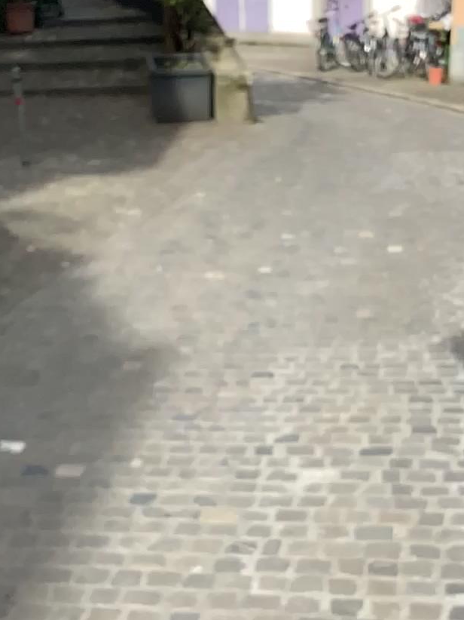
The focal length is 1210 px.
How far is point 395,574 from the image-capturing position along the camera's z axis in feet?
10.3

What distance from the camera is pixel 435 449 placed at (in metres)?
3.94

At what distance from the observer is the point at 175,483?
380cm

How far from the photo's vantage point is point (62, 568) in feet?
10.7

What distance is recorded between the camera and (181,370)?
4899 mm

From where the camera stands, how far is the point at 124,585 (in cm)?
316
